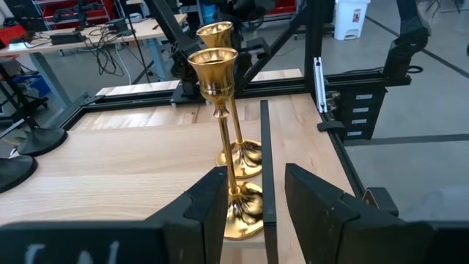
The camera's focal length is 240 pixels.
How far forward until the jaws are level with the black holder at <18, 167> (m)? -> 0.189 m more.
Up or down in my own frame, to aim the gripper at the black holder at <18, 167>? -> It's down in the gripper's frame.
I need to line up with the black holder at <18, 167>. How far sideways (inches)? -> Close to 12.2 in left.
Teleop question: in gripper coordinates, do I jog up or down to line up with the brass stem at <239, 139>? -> It's down in the gripper's frame.
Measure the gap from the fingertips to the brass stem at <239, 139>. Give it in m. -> Something like 0.167 m.
